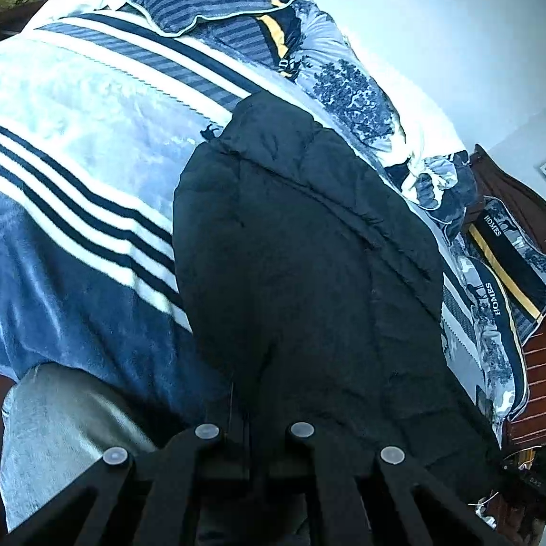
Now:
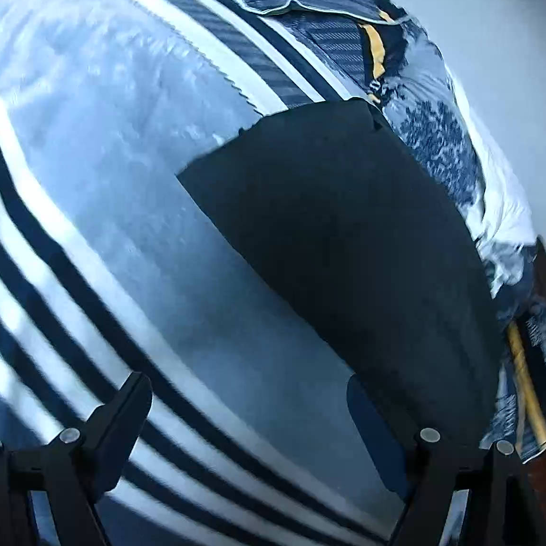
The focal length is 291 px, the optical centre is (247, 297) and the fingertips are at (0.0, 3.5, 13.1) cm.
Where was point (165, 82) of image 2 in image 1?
[145, 113]
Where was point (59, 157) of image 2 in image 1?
[110, 169]
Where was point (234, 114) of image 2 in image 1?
[193, 123]
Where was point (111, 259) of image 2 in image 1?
[164, 212]
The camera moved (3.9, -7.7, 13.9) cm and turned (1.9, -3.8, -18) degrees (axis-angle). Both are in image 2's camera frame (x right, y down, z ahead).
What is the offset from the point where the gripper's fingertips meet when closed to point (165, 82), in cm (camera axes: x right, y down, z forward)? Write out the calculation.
In image 1: (145, 113)
Lens distortion: too large to triangulate
Depth ≈ 20.2 cm
Right of the camera ≈ -7.3 cm
Down from the camera ≈ -19.4 cm
From the fingertips = (right, down, depth) − fingertips = (-7.3, -19.4, 20.2) − (0.0, 3.5, 13.1) = (-7.3, -22.9, 7.1) cm
If I closed now, would that point be between the fingertips? no
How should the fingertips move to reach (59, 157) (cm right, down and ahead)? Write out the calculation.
In image 1: (110, 169)
Lens distortion: too large to triangulate
Depth ≈ 13.7 cm
Right of the camera ≈ -11.6 cm
Down from the camera ≈ -8.7 cm
From the fingertips = (right, down, depth) − fingertips = (-11.6, -8.7, 13.7) − (0.0, 3.5, 13.1) = (-11.6, -12.2, 0.6) cm
If I closed now, would that point be between the fingertips? no
